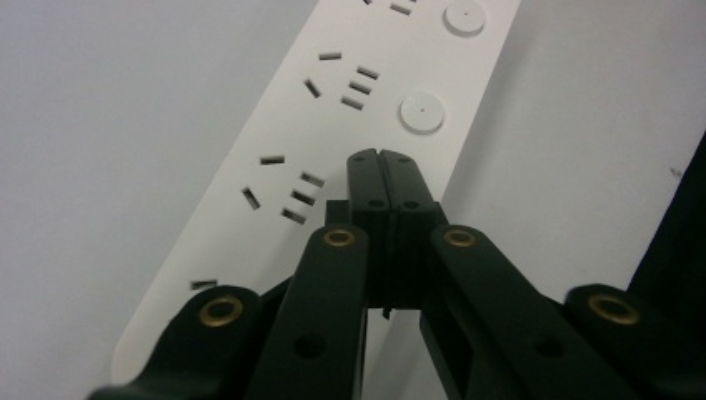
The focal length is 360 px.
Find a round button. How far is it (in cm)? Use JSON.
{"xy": [420, 107], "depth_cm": 12.0}
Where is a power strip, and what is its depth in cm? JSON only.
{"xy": [378, 84], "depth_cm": 12.4}
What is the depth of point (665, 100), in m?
0.159
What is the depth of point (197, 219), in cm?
11.0
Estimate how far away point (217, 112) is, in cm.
15.3
